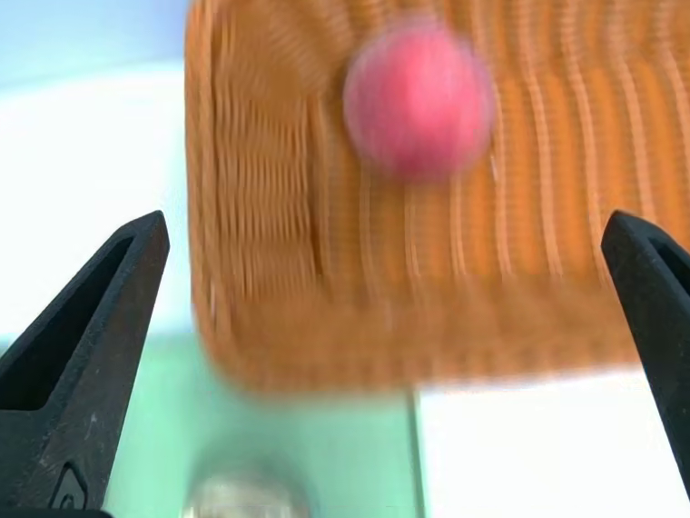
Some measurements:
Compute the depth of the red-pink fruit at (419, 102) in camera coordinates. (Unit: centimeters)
~24.7 cm
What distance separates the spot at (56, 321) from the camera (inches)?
~3.4 in
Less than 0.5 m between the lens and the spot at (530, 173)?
yes
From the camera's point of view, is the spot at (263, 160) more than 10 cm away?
yes
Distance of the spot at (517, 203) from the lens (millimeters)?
~305 mm
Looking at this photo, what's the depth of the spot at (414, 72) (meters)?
~0.242 m
